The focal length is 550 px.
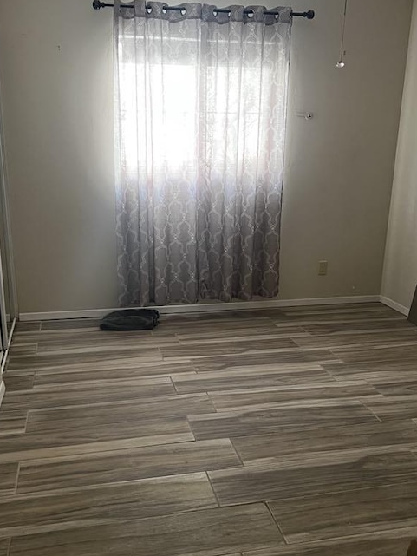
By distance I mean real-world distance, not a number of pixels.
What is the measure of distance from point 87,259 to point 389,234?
2.60 m

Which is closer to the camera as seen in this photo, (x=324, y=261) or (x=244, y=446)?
(x=244, y=446)

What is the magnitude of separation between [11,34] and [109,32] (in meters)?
0.68

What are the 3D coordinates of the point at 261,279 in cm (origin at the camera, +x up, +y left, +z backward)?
(-2, -44, -462)

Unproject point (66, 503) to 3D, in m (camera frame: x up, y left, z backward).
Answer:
(-0.89, 0.56, -2.15)

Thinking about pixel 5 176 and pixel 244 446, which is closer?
pixel 244 446

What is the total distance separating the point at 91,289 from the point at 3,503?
2397 millimetres

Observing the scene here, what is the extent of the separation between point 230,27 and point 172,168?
110 centimetres

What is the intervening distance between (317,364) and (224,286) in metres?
1.19

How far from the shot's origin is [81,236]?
14.0ft

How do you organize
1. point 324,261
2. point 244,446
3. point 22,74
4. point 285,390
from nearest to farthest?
point 244,446 → point 285,390 → point 22,74 → point 324,261

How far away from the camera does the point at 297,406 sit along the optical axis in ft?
9.87

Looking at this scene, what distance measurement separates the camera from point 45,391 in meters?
3.14

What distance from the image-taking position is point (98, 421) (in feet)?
9.18

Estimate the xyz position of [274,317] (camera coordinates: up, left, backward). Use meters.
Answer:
(-0.32, -0.54, -4.54)

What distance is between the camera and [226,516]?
2110mm

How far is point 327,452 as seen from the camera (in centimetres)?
257

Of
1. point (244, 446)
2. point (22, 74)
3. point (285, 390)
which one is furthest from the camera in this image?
point (22, 74)

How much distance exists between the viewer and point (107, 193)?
14.0ft

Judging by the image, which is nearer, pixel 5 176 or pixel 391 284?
pixel 5 176

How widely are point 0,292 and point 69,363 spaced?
25.1 inches

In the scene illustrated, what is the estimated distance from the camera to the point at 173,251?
172 inches

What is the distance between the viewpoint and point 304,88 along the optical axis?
174 inches
